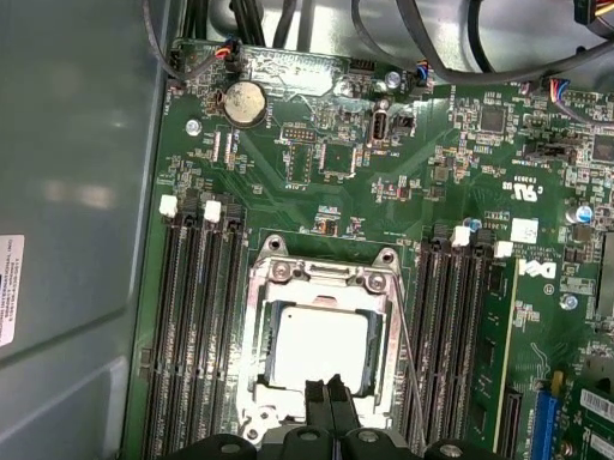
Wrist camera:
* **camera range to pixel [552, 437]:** 22 centimeters
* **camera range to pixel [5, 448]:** 13 centimeters
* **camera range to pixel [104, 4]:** 16 centimeters
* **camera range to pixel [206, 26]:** 25 centimeters
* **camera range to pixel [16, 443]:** 14 centimeters
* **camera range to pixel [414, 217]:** 24 centimeters
